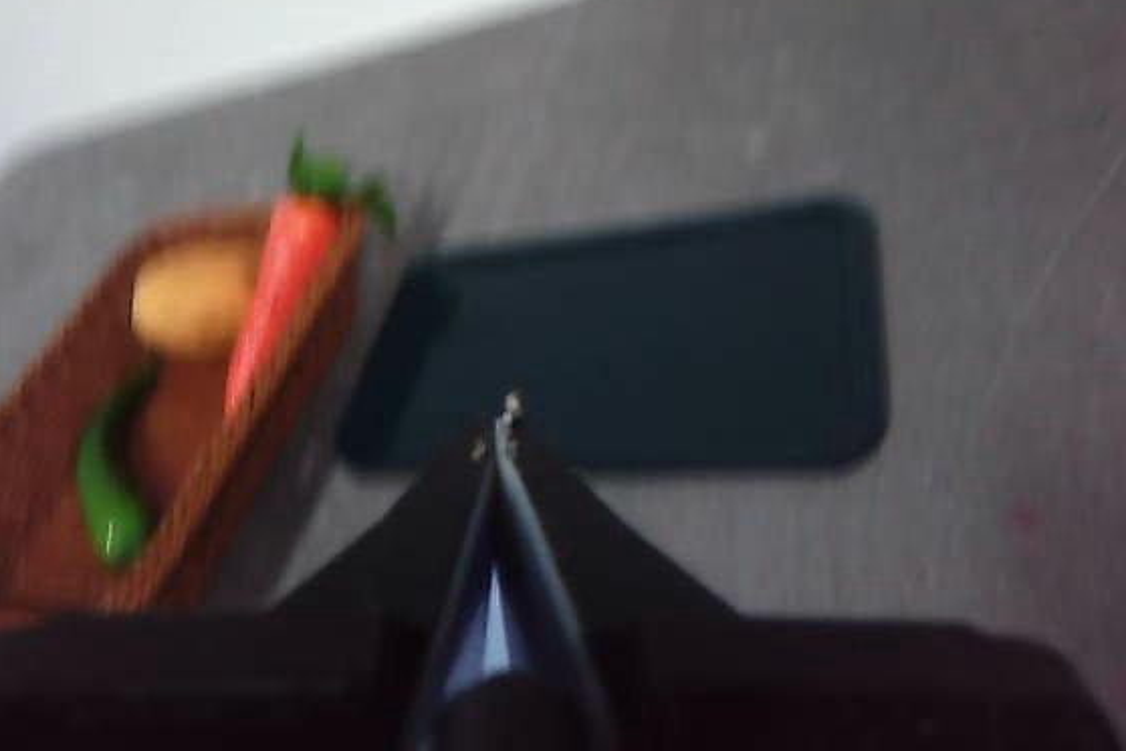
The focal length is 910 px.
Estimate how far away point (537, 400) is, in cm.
44.6
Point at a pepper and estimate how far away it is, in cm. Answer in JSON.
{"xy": [114, 489], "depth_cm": 48.3}
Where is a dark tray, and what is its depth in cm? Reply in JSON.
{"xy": [644, 338], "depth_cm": 44.8}
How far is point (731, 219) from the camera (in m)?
0.484
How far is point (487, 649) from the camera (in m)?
0.135
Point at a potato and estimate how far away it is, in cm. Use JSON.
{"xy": [194, 293], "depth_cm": 52.2}
